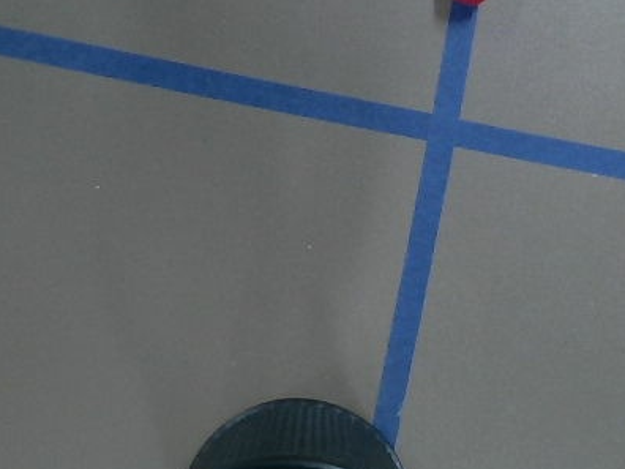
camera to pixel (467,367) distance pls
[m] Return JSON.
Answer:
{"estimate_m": 0.263}
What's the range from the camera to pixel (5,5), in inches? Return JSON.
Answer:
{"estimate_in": 10.8}
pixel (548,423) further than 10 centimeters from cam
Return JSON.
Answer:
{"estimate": true}
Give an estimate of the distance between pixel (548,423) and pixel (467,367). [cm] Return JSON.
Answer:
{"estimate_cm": 3.7}
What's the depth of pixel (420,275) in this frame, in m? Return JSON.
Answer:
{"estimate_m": 0.264}
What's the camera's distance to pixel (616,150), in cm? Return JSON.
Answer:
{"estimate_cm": 26.4}
